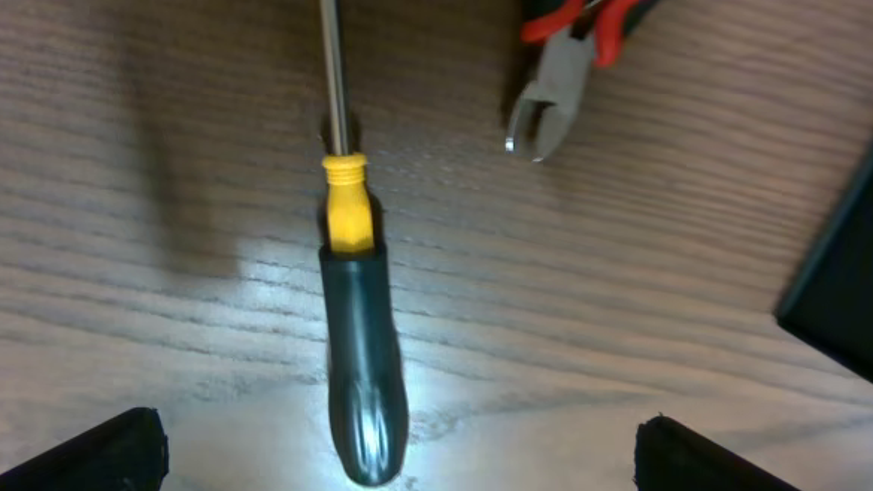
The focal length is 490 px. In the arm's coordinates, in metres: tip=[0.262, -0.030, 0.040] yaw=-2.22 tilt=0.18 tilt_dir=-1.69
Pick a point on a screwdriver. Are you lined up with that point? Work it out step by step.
Screwdriver: at (364, 376)
Where the gripper would land: (377, 345)
Gap right in the picture ≈ -0.004 m
Gap up in the picture ≈ -0.009 m
Picture right, in the arm's axes = (cos(yaw), sin(yaw)) = (cos(-2.22), sin(-2.22)) = (-0.605, -0.797)
Picture up, in the arm's axes = (-sin(yaw), cos(yaw)) = (0.797, -0.605)
Move = gap right * picture right + gap up * picture up = -0.004 * (-0.605, -0.797) + (-0.009) * (0.797, -0.605) = (-0.005, 0.009) m
New position = tip + move = (0.262, -0.030) + (-0.005, 0.009) = (0.257, -0.021) m
Length of the move = sqrt((-0.005)^2 + 0.009^2) = 0.010 m
Lined up (within 0.02 m)? 0.010 < 0.02, so yes
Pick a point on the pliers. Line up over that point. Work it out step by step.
Pliers: at (581, 27)
Where the gripper would land: (377, 345)
Gap right in the picture ≈ 0.050 m
Gap up in the picture ≈ 0.078 m
Picture right, in the arm's axes = (cos(yaw), sin(yaw)) = (cos(-2.22), sin(-2.22)) = (-0.605, -0.797)
Picture up, in the arm's axes = (-sin(yaw), cos(yaw)) = (0.797, -0.605)
Move = gap right * picture right + gap up * picture up = 0.050 * (-0.605, -0.797) + 0.078 * (0.797, -0.605) = (0.032, -0.087) m
New position = tip + move = (0.262, -0.030) + (0.032, -0.087) = (0.294, -0.117) m
Length of the move = sqrt(0.032^2 + (-0.087)^2) = 0.093 m
Lined up already (within 0.02 m)? 0.093 >= 0.02, so no
